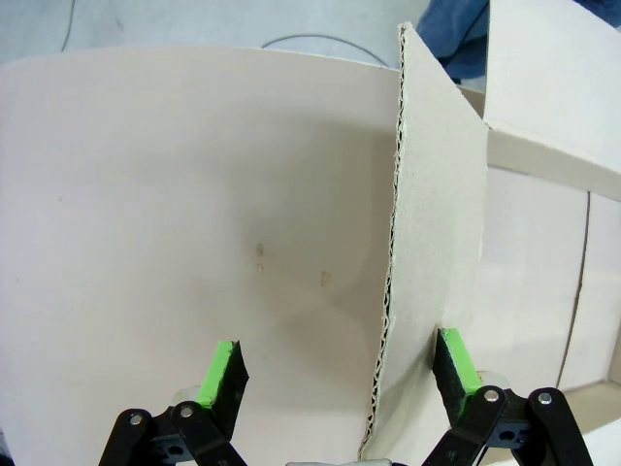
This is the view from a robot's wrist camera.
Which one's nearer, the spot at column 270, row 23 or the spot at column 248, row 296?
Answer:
spot at column 248, row 296
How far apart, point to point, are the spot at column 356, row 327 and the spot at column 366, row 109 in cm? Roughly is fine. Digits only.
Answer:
19
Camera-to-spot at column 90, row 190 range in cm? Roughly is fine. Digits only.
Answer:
26
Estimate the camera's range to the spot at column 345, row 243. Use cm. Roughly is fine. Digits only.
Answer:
29
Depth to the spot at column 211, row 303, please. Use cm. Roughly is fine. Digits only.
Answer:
28
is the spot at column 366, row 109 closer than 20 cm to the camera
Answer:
No
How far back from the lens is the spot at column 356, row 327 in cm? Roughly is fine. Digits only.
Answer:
29
